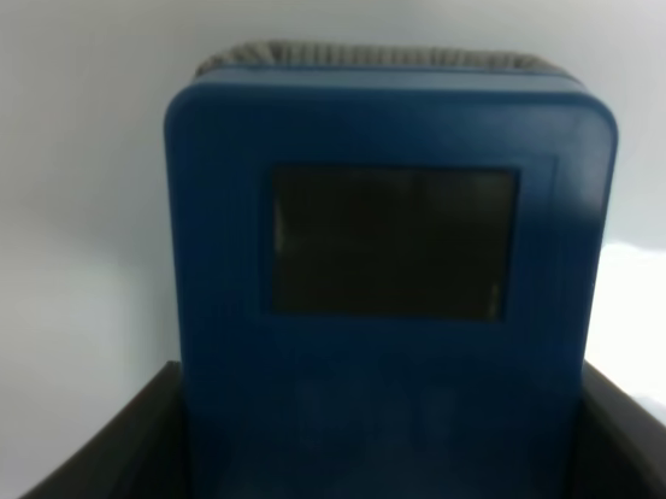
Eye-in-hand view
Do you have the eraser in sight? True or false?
true
